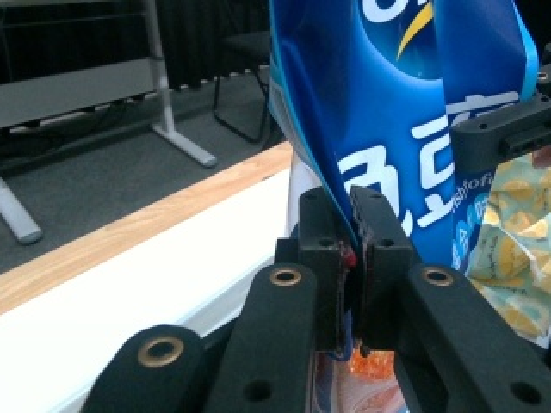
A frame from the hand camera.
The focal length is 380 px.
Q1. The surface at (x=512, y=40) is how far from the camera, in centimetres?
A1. 14.4 centimetres.

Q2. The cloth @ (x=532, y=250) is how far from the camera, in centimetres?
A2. 33.1 centimetres.

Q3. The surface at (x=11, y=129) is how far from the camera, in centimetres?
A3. 191.1 centimetres.

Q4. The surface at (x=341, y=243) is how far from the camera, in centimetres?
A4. 8.4 centimetres.

